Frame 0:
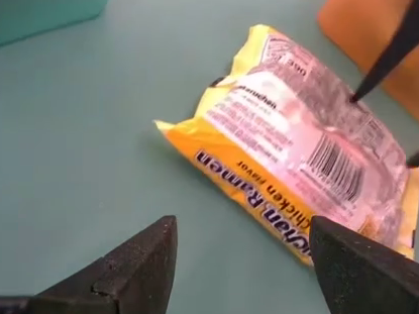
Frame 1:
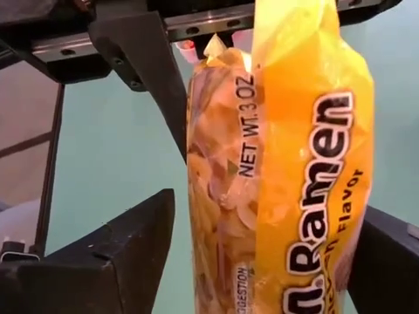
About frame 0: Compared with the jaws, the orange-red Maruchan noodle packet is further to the right in the image.
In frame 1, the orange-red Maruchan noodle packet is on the right.
